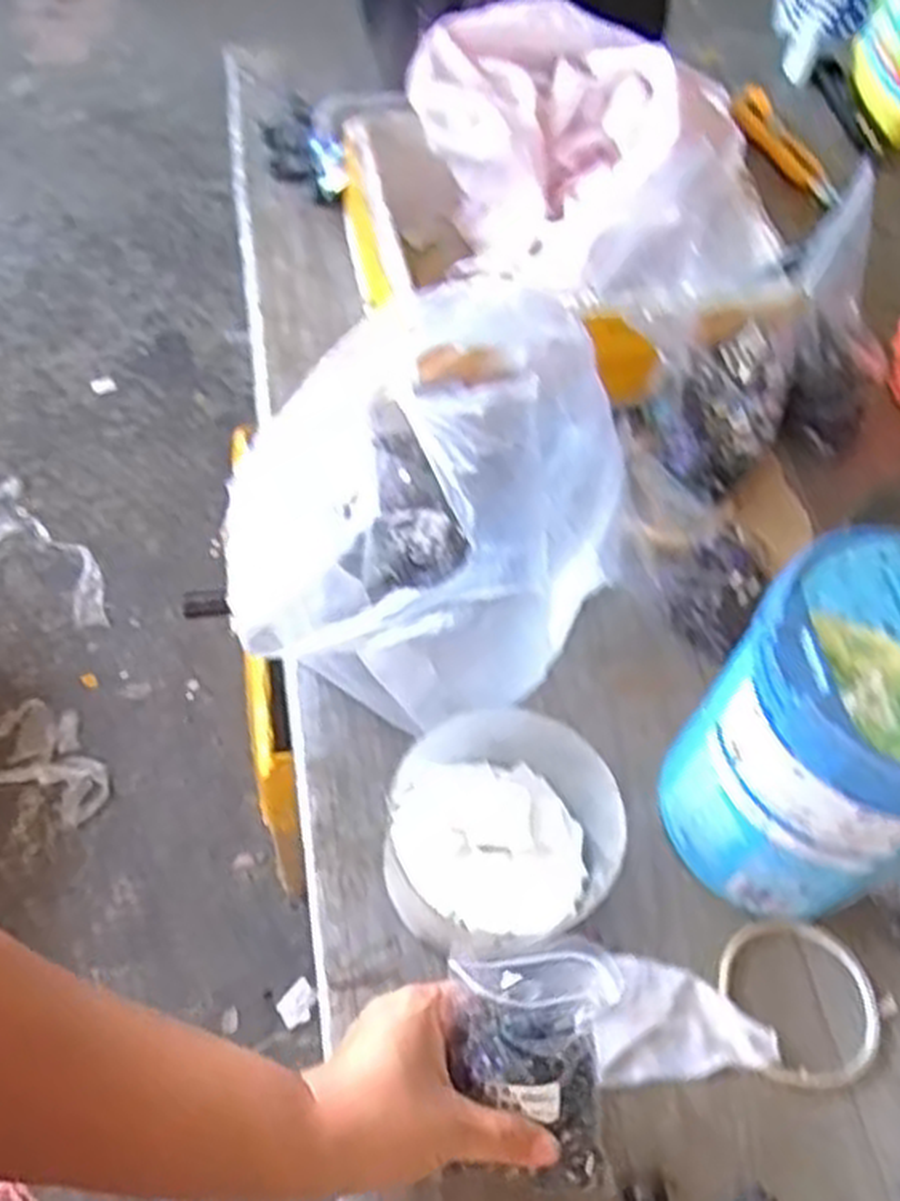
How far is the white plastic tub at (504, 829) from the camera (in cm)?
52.1
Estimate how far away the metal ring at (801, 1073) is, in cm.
51.9
